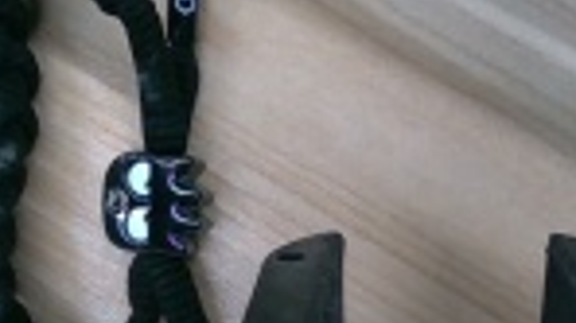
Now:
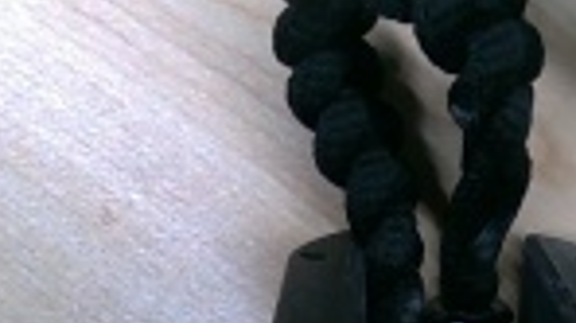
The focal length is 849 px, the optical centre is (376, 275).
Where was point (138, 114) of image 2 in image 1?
out of view
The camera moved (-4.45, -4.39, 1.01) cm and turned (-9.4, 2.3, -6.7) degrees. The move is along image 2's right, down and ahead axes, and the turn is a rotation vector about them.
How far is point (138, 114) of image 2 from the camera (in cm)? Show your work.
In image 1: out of view, so can't triangulate
Depth ≈ 10.4 cm
